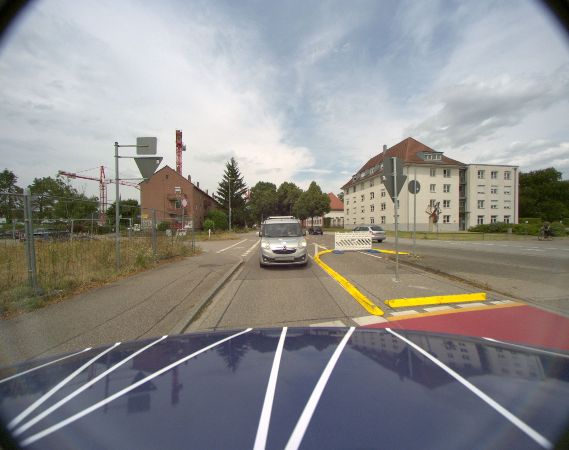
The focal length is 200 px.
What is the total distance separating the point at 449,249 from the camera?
1303 centimetres

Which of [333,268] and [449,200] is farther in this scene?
[449,200]

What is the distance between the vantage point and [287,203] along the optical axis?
2802 inches

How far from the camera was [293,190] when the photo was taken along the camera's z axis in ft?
207

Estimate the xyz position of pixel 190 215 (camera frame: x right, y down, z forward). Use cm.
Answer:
(-1868, -224, 3915)

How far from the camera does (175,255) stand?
8.57 m

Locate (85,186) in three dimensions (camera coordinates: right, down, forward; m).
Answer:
(-48.20, -9.74, 48.17)

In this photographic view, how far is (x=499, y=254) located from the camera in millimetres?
10569

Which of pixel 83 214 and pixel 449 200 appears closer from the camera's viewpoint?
pixel 449 200

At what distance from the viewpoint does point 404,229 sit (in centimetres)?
3449

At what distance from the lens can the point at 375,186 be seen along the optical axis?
42.6m

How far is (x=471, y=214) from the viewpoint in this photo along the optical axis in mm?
35973

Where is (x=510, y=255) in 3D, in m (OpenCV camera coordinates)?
(11.68, 1.47, 10.37)

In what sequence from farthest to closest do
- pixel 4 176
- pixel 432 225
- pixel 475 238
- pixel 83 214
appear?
pixel 4 176, pixel 83 214, pixel 432 225, pixel 475 238

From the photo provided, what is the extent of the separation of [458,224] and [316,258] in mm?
39484

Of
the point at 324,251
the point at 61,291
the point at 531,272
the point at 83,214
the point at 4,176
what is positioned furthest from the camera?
the point at 4,176

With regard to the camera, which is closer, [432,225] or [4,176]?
[432,225]

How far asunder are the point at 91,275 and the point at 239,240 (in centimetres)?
1769

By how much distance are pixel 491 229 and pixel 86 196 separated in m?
80.9

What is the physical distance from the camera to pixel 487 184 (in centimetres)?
3646

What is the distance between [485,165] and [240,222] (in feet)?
166

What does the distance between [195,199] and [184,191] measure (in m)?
2.51

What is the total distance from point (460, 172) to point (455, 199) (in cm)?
494
